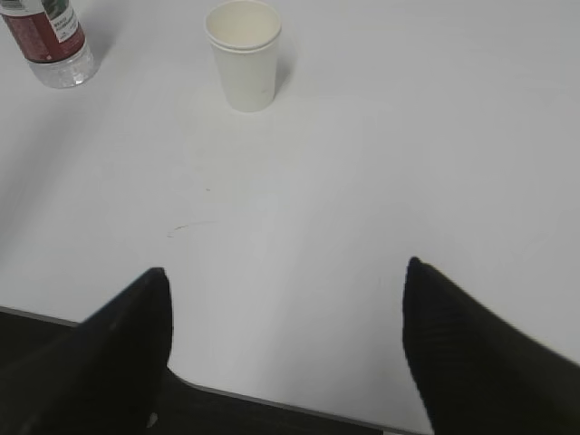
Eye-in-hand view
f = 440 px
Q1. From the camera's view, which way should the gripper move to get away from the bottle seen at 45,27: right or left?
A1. right

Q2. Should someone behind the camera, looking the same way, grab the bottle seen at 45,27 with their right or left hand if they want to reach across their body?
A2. right

